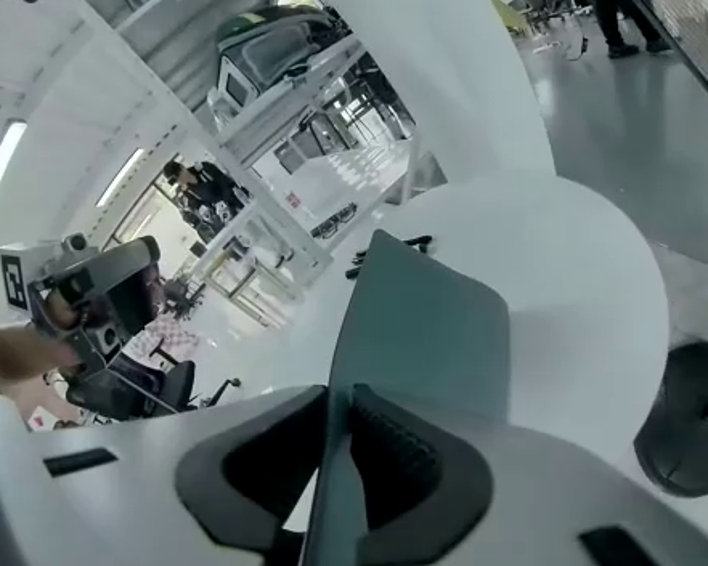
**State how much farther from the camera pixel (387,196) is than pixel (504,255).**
464 mm

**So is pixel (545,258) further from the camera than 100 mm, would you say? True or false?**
True

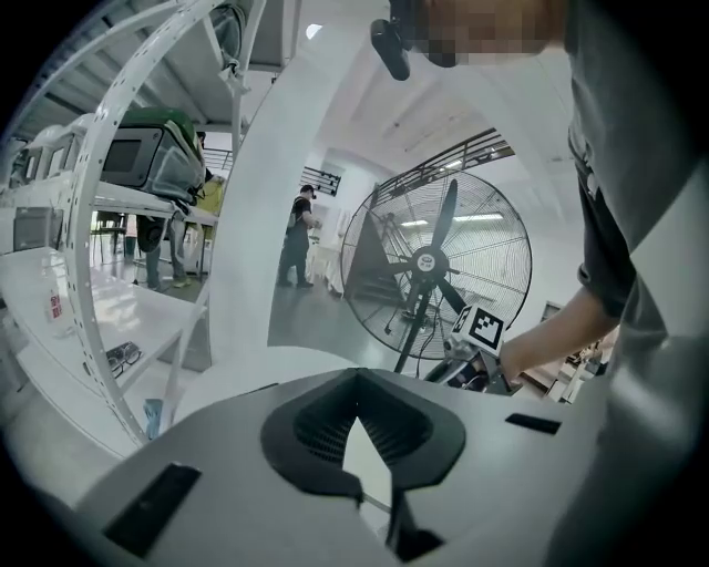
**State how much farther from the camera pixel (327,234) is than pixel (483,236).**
3055 mm

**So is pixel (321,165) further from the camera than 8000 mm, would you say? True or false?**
False

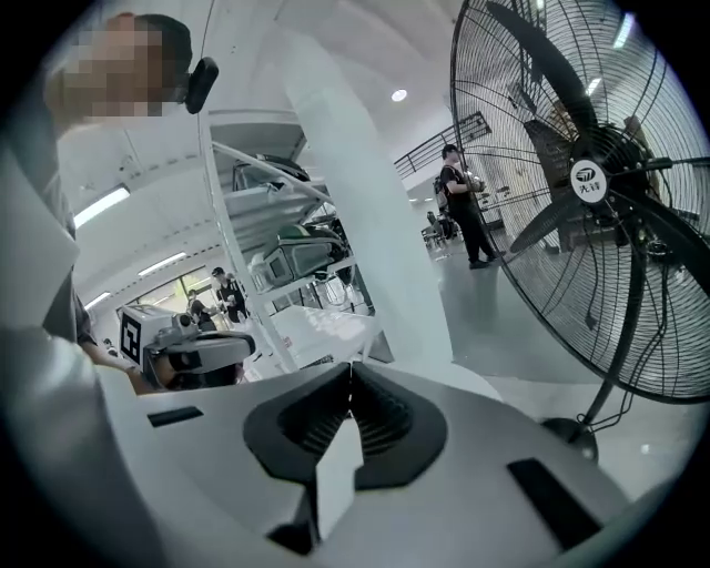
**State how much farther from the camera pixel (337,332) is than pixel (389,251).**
445 mm

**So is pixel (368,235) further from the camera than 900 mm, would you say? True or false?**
False

